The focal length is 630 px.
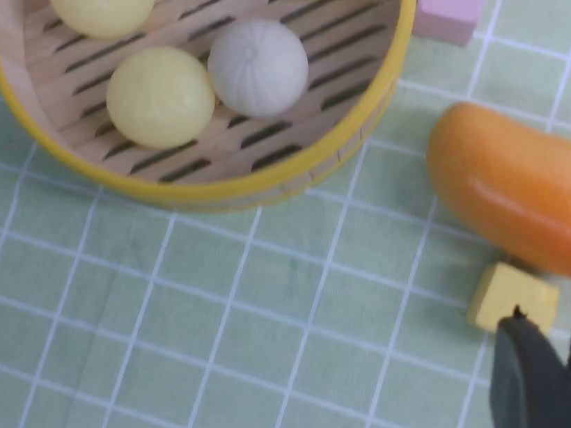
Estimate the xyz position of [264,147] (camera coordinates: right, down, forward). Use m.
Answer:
(-0.012, -0.038, 0.356)

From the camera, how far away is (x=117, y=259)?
39.0 centimetres

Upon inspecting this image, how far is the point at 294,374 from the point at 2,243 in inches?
7.91

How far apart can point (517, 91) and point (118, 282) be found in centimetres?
26.3

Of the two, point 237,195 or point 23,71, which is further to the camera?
point 23,71

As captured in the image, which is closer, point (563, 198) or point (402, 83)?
point (563, 198)

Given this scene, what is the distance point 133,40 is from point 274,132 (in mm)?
99

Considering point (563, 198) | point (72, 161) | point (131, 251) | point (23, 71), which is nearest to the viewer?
point (563, 198)

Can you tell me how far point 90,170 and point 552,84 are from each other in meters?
0.26

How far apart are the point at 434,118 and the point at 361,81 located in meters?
0.05

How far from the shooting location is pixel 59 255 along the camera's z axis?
0.40 m

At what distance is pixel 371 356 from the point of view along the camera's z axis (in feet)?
1.18

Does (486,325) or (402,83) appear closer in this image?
(486,325)

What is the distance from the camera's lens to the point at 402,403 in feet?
1.17

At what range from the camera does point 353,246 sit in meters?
0.37

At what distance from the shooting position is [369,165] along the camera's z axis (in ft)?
1.22

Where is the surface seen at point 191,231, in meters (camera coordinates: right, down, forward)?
(-0.057, 0.011, 0.384)

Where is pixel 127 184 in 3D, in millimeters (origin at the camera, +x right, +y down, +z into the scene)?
(-81, -15, 325)

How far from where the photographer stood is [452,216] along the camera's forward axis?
36.2 cm

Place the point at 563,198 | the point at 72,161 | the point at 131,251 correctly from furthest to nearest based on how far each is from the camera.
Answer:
the point at 131,251, the point at 72,161, the point at 563,198

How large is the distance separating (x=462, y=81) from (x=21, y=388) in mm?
323

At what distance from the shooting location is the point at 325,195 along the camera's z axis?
37.4 cm

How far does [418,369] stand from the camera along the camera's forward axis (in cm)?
35.6
